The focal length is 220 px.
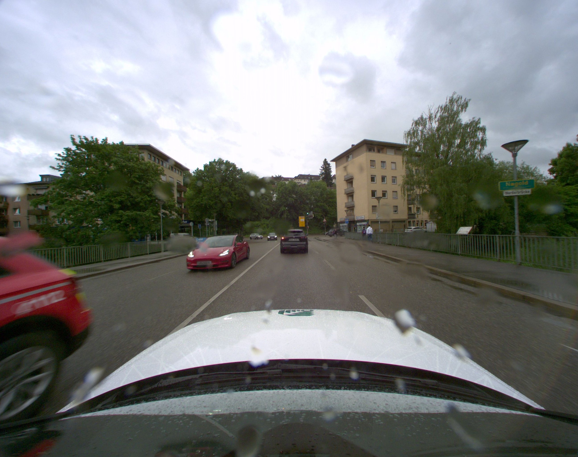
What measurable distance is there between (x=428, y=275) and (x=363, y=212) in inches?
1424

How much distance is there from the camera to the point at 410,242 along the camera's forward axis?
1461cm

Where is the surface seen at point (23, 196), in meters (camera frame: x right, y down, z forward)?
(-54.66, -6.25, 43.78)

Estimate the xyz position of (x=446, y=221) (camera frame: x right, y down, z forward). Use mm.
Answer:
(21209, -821, 29982)

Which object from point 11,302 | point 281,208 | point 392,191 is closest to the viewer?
point 11,302

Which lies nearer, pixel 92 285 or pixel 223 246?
pixel 92 285

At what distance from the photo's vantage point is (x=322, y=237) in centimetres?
4195

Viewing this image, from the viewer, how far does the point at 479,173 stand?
91.8 feet

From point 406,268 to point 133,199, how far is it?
2982 centimetres

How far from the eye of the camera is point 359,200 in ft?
140

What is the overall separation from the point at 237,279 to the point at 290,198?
6897cm

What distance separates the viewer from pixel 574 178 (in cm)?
4314

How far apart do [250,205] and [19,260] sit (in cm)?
4010

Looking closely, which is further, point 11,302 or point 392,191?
point 392,191

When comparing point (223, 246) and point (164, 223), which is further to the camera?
point (164, 223)

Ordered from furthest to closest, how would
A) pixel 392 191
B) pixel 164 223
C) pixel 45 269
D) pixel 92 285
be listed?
pixel 392 191 > pixel 164 223 > pixel 92 285 > pixel 45 269

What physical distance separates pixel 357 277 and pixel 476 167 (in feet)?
93.3

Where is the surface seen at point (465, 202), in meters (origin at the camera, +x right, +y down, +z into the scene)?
(21.89, -3.13, 27.48)

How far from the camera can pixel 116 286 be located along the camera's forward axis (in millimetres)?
2431

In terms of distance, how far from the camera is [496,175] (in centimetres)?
2775

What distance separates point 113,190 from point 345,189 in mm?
38546

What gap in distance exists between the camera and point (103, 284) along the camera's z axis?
8.11 ft

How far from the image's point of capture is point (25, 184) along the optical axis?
43048 millimetres
